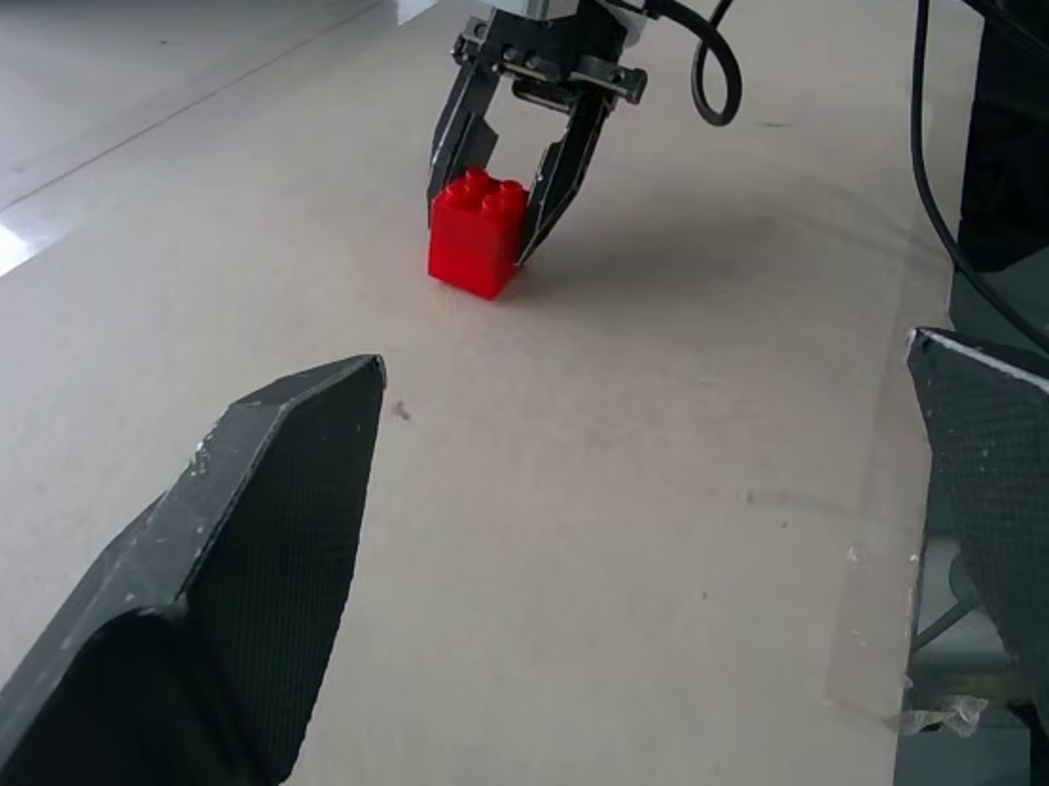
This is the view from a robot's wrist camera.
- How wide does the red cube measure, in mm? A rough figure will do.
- 34 mm
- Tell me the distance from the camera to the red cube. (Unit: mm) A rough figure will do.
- 281 mm
